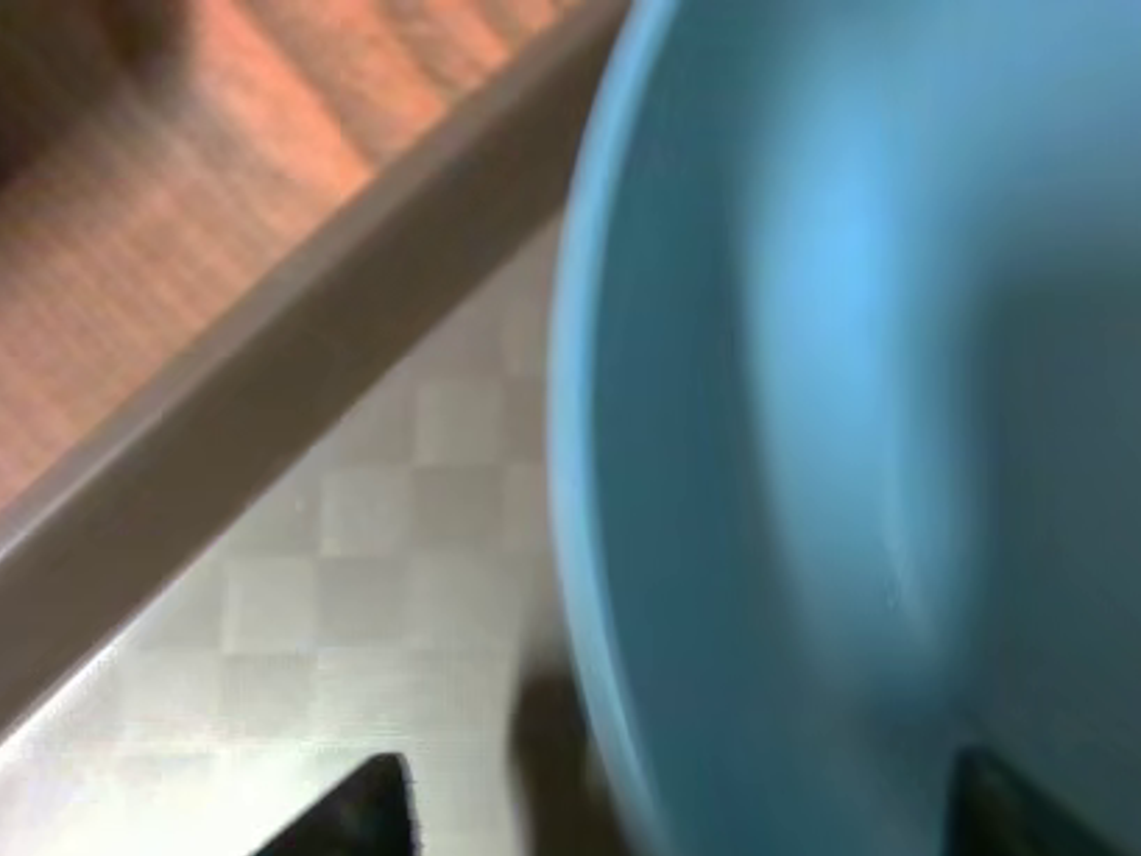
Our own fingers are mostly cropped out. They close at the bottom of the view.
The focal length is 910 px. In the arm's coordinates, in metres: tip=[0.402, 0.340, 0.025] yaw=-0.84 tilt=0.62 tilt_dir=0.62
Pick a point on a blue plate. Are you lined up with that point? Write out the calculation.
Blue plate: at (1072, 316)
Where the gripper would land if lowered straight down: (687, 830)
Error right in the picture ~ 0.058 m
Error up in the picture ~ 0.069 m
Picture right, in the arm's axes = (cos(yaw), sin(yaw)) = (cos(-0.84), sin(-0.84)) = (0.667, -0.745)
Picture up, in the arm's axes = (-sin(yaw), cos(yaw)) = (0.745, 0.667)
Move = error right * picture right + error up * picture up = 0.058 * (0.667, -0.745) + 0.069 * (0.745, 0.667) = (0.090, 0.003) m
New position = tip + move = (0.402, 0.340) + (0.090, 0.003) = (0.492, 0.343) m
Distance to move = sqrt(0.090**2 + 0.003**2) = 0.090 m
Lined up (within 0.02 m)? 0.090 >= 0.02, so no
